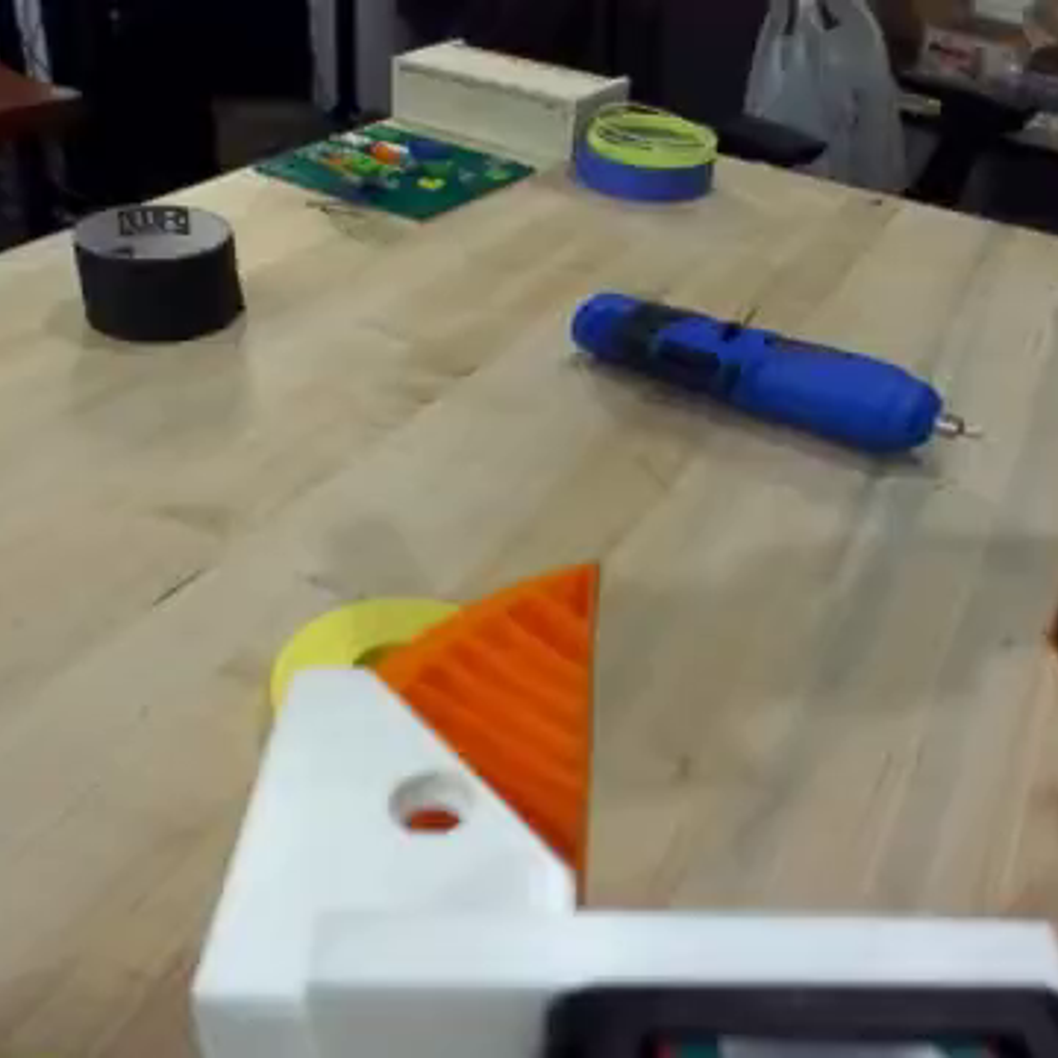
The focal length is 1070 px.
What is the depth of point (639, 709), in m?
0.393
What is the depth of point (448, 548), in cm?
46.1
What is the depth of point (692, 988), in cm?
9.5
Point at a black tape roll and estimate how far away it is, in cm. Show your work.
Pixel: (157, 271)
Edge pixels: (80, 282), (237, 262)
Apparent size = sqrt((237 - 80)^2 + (282 - 262)^2) = 158 px
Actual size: about 8.2 cm
Distance = focal length * actual size / apparent size = 1070 * 8.2 / 158 = 55.5 cm
